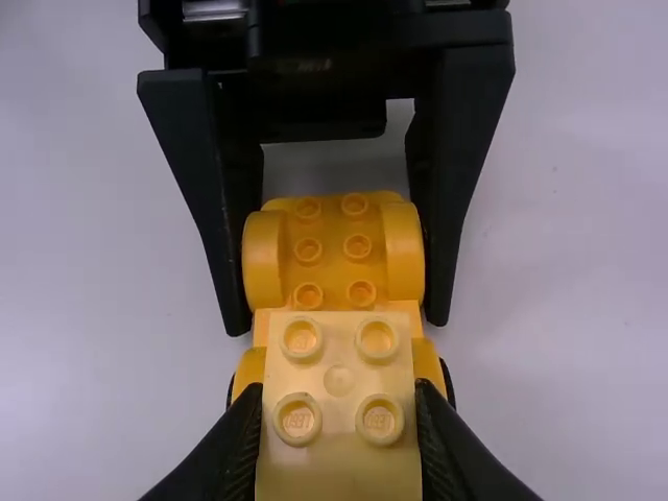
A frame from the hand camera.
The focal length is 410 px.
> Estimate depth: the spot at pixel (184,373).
0.140 m
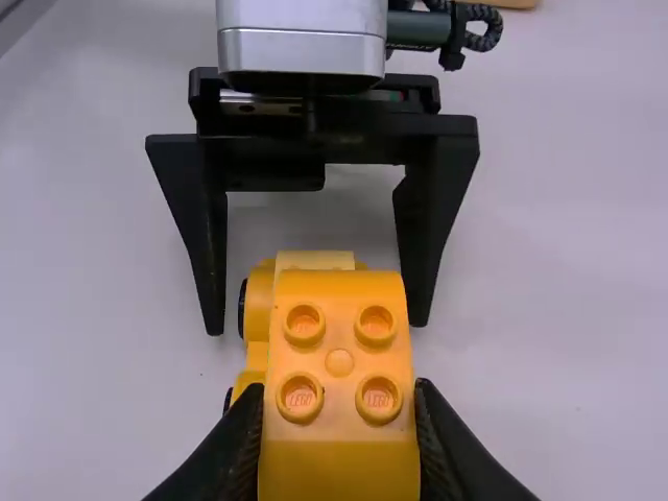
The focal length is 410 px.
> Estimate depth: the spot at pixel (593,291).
0.214 m
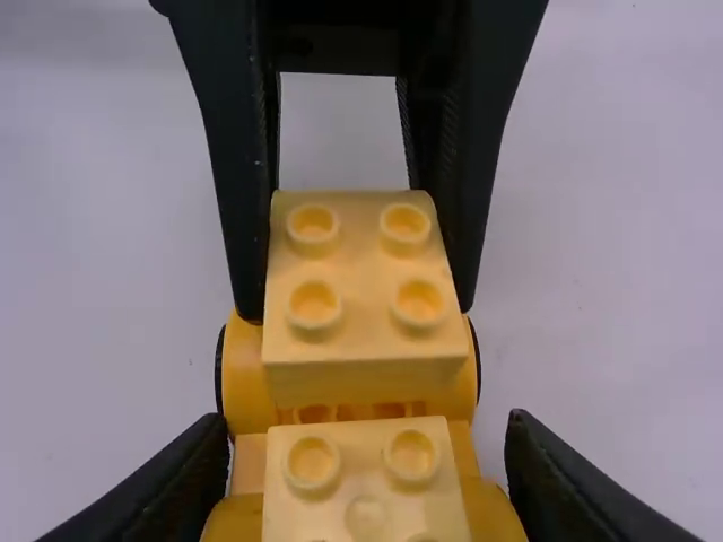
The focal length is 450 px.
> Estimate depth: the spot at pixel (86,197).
0.174 m
